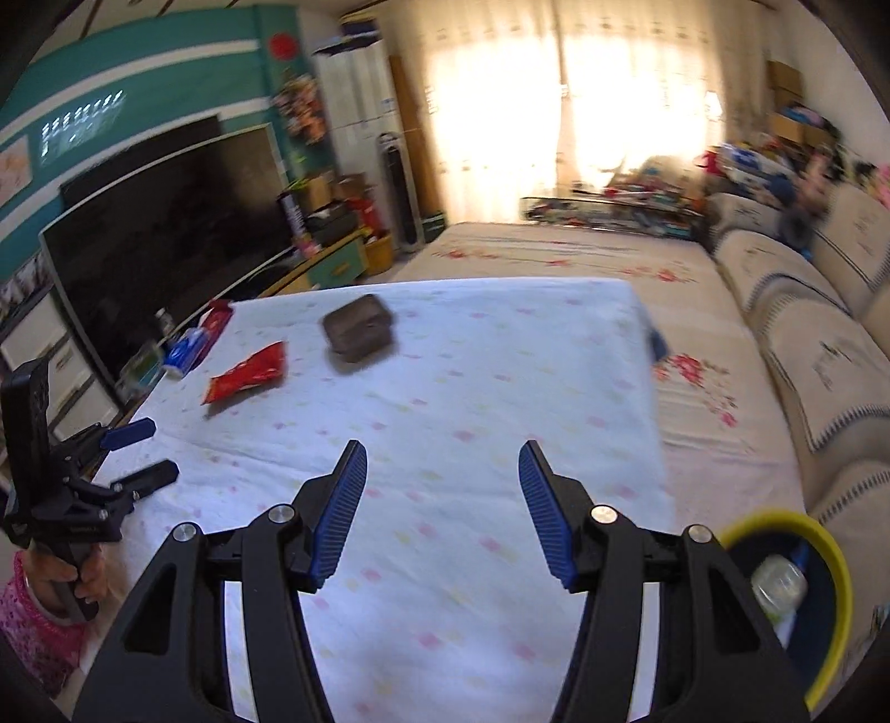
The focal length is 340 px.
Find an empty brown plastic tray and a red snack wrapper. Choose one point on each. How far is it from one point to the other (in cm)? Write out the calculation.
Empty brown plastic tray: pixel (359, 328), depth ≈ 33.2 cm
Red snack wrapper: pixel (248, 373), depth ≈ 34.1 cm
Offset across the image ≈ 14.3 cm
Depth offset = 34.1 − 33.2 = 0.9 cm
Total distance = √(offset across the image² + depth offset²) = √(14.3² + 0.9²) = 14.3 cm
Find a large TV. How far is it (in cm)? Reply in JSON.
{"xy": [167, 234], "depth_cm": 117.6}
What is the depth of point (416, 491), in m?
0.22
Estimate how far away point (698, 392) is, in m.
0.84
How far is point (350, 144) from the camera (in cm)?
207.7
